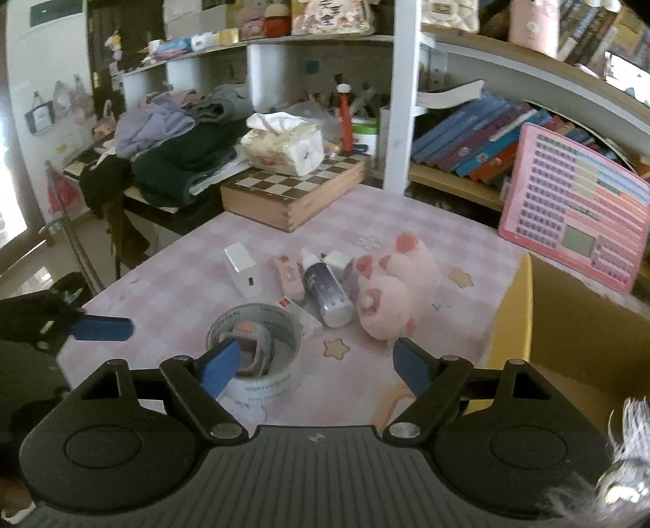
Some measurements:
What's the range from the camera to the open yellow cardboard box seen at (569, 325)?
0.215 m

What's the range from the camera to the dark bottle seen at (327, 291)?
0.309 m

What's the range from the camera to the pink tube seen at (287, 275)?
0.349 m

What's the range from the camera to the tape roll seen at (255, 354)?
0.238 m

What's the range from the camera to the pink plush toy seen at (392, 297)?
0.265 m

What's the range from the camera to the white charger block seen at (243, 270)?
0.320 m

